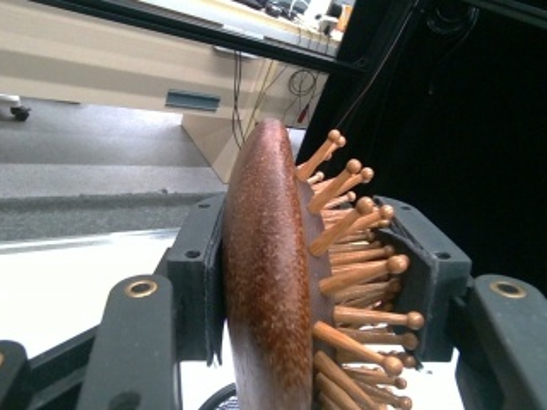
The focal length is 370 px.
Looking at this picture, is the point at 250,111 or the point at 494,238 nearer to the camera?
the point at 494,238

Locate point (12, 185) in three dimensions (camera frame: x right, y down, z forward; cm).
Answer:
(-88.5, -6.7, 122.8)

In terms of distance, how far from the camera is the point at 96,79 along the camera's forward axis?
1.175 meters

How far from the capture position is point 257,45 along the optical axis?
1.013 metres

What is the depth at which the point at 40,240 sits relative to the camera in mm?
1089

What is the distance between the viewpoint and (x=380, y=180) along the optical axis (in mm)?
1516

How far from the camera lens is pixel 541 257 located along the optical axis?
3.582ft

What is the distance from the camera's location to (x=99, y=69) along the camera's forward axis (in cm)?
115.7

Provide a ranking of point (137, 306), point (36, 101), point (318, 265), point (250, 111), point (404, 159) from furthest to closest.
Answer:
point (36, 101) → point (250, 111) → point (404, 159) → point (318, 265) → point (137, 306)

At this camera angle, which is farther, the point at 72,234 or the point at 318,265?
the point at 72,234

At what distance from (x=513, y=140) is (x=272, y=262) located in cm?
128.1

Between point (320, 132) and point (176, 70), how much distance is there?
56.3cm

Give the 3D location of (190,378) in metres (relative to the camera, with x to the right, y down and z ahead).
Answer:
(-0.064, 0.133, 0.281)

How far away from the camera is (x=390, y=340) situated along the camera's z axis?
3.31 inches

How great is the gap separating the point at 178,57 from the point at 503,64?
40.22 inches

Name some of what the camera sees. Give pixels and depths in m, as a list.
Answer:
- wooden hairbrush (269, 282): 0.074 m

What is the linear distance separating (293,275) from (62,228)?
128.3cm

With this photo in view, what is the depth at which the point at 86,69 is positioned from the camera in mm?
1139
